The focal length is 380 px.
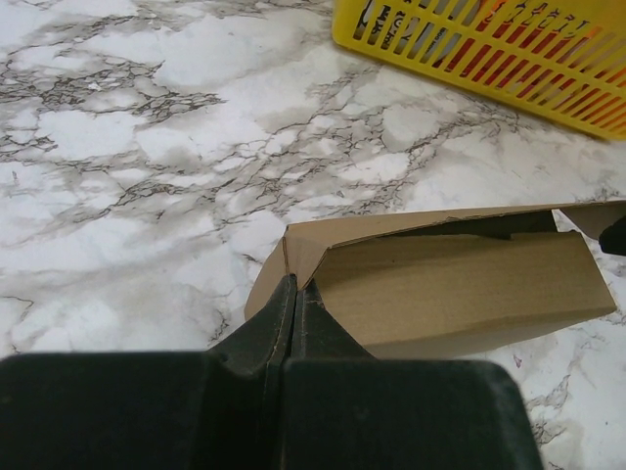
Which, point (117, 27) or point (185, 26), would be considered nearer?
point (117, 27)

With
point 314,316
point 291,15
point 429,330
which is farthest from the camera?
point 291,15

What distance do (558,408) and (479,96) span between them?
31.7 cm

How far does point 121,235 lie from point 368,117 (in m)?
0.230

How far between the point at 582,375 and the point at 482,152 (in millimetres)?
215

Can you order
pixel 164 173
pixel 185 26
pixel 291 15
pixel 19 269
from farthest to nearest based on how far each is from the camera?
1. pixel 291 15
2. pixel 185 26
3. pixel 164 173
4. pixel 19 269

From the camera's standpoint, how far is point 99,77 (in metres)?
0.276

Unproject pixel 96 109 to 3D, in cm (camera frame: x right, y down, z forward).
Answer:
(-15.3, -9.1, 26.4)

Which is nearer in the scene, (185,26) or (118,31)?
(118,31)

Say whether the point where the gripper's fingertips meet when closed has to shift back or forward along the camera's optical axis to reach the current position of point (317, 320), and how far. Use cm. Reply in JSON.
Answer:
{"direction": "back", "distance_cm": 4.9}

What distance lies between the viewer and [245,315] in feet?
0.752

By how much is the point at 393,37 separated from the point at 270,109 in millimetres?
142

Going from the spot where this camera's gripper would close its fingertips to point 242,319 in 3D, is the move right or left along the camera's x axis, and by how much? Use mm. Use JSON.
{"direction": "left", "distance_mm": 39}

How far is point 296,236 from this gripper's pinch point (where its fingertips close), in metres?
0.023

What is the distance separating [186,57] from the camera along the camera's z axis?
0.311 m

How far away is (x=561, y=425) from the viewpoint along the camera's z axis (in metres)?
0.272

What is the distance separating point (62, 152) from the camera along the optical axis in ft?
0.798

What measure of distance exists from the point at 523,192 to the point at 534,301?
22.4 centimetres

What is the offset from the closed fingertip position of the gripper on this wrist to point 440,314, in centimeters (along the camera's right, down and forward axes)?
(6.1, 1.4, 1.9)

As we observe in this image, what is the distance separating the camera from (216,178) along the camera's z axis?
271 millimetres

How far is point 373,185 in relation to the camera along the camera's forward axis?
0.315 m

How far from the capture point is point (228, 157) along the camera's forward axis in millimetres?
282

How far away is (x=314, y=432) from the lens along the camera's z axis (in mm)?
30

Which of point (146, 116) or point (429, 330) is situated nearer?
point (429, 330)

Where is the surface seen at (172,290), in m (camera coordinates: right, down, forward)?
(-0.085, 0.030, 0.228)

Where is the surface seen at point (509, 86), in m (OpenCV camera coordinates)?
(0.201, -0.159, 0.395)

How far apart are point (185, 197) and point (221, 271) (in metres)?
0.058
